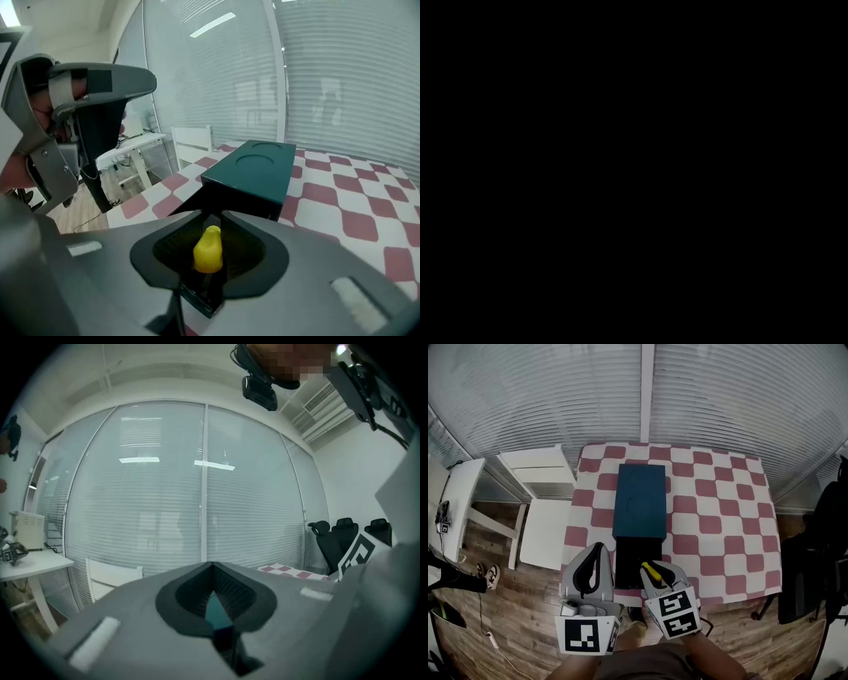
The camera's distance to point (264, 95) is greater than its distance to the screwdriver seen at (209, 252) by 30.7 cm.
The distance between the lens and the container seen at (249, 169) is 20.5 cm.
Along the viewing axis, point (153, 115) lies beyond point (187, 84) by 42.0 cm.
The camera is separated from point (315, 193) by 19.9 cm.
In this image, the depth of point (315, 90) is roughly 26.8 cm.
